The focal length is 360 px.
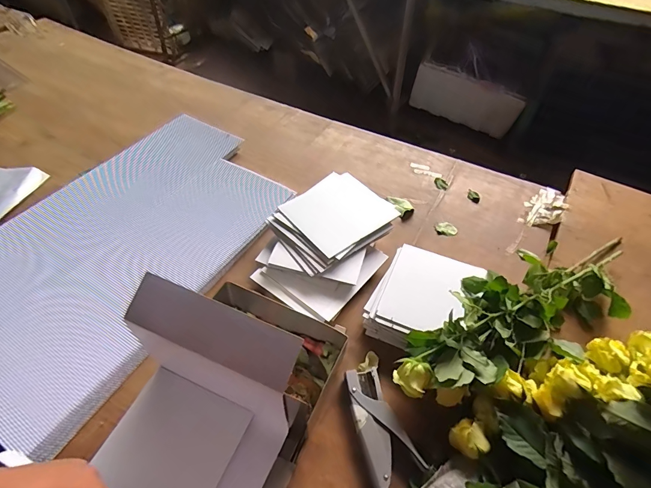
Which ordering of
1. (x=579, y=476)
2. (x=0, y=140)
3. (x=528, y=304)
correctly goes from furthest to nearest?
(x=0, y=140), (x=528, y=304), (x=579, y=476)

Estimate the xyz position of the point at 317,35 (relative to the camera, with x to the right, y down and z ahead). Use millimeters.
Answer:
(-46, -1131, 1975)

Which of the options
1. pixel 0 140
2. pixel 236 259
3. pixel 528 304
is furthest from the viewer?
pixel 0 140

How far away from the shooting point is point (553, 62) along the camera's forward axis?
65.43 inches

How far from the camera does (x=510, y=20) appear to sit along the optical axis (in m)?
1.628

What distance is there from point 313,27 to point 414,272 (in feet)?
5.889

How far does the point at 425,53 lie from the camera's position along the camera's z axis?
2.015m

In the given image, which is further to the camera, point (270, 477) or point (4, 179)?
point (4, 179)

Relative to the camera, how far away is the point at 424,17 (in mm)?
1882

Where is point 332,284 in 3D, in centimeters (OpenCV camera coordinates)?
(1.1, 7.0, 62.8)

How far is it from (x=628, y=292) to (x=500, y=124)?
5.072 feet

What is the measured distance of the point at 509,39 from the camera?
5.525 ft

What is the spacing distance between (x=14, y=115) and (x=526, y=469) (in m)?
1.360

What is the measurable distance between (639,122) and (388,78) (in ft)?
3.867

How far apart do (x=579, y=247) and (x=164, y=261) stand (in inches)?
37.49

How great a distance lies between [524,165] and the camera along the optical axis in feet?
6.454

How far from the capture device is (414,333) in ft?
1.724

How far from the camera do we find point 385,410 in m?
0.499

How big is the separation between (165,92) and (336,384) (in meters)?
1.050

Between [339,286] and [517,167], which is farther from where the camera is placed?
[517,167]

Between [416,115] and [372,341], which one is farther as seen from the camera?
[416,115]

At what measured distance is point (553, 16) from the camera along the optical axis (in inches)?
61.39

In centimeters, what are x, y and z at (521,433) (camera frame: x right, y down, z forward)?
(24.9, 24.0, 46.3)
